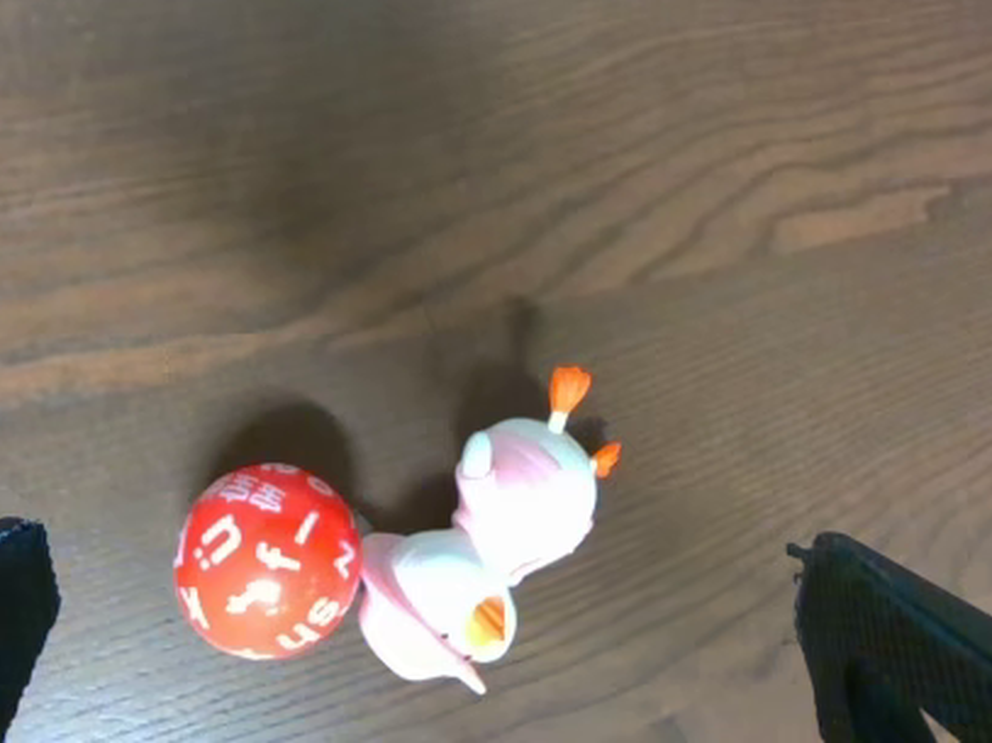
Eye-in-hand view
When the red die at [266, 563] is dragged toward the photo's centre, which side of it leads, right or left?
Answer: Right.
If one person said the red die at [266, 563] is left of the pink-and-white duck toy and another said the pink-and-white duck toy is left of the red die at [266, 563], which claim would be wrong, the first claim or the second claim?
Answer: The second claim.
